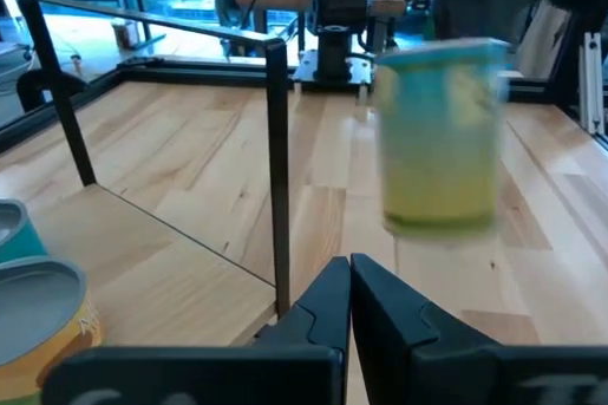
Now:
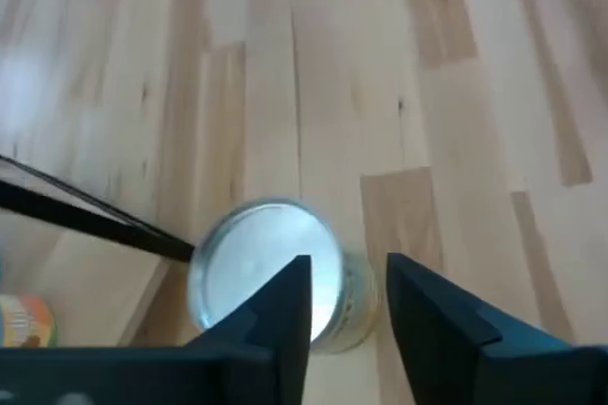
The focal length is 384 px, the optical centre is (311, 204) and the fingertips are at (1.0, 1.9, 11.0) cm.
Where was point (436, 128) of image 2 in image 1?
[529, 288]
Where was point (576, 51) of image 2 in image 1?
out of view
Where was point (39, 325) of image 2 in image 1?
[97, 327]
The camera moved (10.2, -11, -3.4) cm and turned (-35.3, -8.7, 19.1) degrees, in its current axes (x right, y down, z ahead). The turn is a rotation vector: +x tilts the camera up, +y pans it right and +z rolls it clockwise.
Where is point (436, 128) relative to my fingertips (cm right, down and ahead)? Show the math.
Same point in image 1: (529, 288)
Lens distortion: small
Corrected for the turn = (529, 288) rotated by (35.3, 8.7, -19.1) degrees = (626, -73)
Shift in y = -73 − 128 = -201 px
Pixels from centre = -73 − 204 = -277 px
Depth = (focal length × move down − pixels from centre × move ahead) ÷ shift = (384 × (-11) − (-277) × (-3.4)) ÷ (-201) = (-4224 − 941.8) ÷ (-201) = -5165.8 ÷ (-201) = 25.7 cm
Right of the camera = (x − centre x) × depth ÷ focal length = (436 − 311) × 25.7 ÷ 384 = 8.4 cm
Down from the camera = (y − centre y) × depth ÷ focal length = (128 − 204) × 25.7 ÷ 384 = -5.1 cm
From the fingertips = (right, down, depth) − fingertips = (8.4, -5.1, 25.7) − (1.0, 1.9, 11.0) = (7.4, -7.0, 14.7) cm
Is that point where the fingertips would close? no
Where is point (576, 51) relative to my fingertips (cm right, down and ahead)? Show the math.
Same point in image 1: out of view, so can't triangulate
Depth ≈ 24.6 cm
Right of the camera ≈ 17.2 cm
Down from the camera ≈ -10.0 cm
From the fingertips = (right, down, depth) − fingertips = (17.2, -10.0, 24.6) − (1.0, 1.9, 11.0) = (16.2, -11.9, 13.6) cm
Is that point where the fingertips would close? no
